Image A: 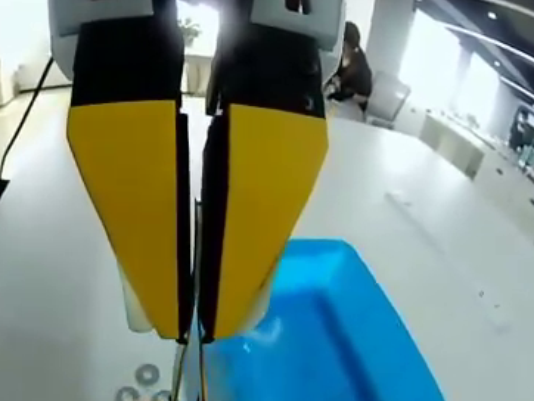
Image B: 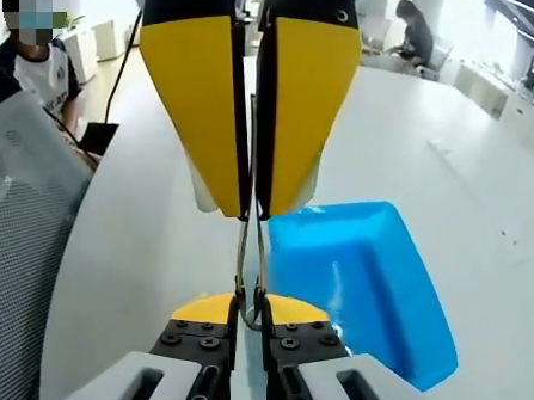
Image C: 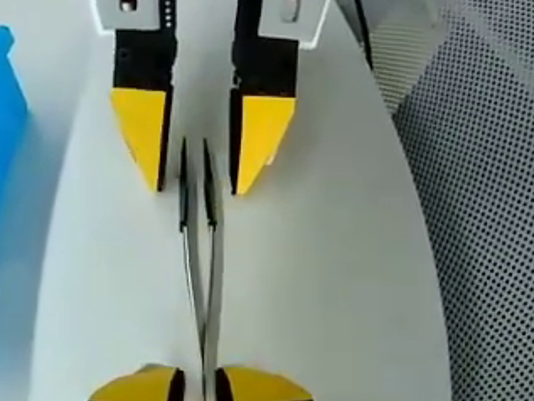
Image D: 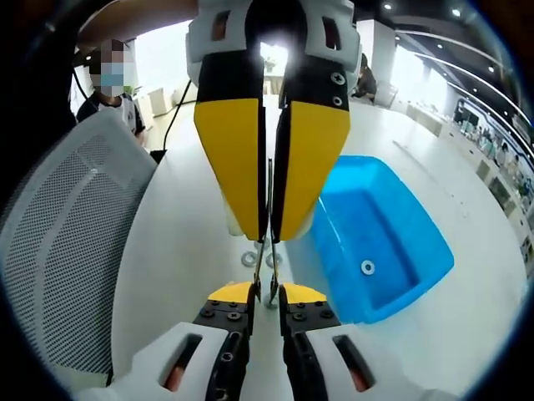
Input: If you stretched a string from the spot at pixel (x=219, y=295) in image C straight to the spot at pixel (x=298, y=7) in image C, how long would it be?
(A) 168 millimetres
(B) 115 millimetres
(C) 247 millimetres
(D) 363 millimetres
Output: B
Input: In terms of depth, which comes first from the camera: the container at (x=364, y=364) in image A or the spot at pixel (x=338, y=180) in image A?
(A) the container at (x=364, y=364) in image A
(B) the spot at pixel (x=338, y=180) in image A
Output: A
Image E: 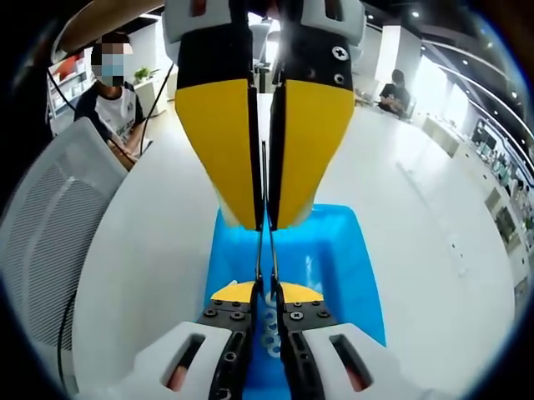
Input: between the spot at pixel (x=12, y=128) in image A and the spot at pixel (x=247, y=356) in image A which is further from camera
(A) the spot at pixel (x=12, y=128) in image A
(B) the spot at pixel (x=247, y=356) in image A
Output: A
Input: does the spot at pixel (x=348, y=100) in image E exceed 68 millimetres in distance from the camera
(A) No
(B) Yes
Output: A
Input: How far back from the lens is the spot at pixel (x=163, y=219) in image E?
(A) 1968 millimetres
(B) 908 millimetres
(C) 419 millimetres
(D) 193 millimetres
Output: D
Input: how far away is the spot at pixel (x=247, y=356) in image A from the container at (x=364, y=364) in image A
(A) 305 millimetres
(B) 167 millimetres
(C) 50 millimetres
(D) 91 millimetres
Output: D
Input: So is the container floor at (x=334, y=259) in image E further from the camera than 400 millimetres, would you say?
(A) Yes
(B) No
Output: B
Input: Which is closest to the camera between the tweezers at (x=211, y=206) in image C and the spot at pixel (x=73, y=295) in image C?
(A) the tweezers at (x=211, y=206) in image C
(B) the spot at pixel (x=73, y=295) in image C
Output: B
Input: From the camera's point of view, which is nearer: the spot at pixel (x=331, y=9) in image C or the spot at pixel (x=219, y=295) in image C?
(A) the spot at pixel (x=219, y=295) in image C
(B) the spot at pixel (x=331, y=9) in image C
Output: A
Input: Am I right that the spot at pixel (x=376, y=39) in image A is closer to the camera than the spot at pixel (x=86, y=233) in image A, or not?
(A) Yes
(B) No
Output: B
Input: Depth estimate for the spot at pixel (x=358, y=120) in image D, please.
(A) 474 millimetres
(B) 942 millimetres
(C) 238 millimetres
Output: A
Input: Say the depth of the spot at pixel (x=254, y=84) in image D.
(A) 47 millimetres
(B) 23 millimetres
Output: A
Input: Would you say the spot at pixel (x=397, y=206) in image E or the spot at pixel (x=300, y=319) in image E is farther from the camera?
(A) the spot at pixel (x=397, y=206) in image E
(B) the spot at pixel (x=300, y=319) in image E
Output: A
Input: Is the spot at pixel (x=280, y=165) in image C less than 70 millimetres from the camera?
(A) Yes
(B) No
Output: B
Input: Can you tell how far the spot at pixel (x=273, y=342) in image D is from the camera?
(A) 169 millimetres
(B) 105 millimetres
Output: B
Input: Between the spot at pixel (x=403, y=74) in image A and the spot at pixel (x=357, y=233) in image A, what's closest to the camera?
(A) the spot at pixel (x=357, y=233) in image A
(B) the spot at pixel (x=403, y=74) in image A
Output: A
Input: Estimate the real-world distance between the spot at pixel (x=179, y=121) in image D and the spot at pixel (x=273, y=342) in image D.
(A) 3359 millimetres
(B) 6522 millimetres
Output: A
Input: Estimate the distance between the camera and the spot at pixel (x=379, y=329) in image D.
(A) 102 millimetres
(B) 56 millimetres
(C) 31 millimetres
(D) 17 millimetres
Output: A
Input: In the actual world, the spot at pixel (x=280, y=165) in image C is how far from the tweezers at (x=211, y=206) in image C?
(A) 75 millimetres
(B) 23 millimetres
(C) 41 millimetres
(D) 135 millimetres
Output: C
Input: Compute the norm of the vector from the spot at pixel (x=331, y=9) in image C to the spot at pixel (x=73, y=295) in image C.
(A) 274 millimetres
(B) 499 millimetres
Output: A
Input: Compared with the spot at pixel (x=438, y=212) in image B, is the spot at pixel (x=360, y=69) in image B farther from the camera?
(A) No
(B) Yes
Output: B
